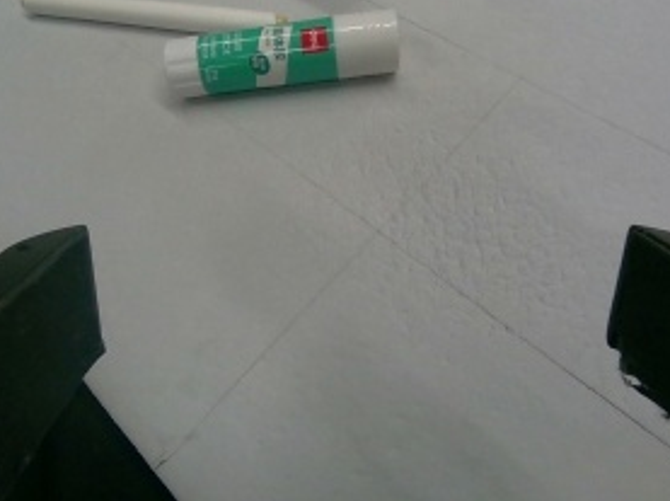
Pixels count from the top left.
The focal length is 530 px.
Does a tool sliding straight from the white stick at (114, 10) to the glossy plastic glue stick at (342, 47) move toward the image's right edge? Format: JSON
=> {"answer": "yes"}
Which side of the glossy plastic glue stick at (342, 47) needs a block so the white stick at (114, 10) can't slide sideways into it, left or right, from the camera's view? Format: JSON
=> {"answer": "left"}
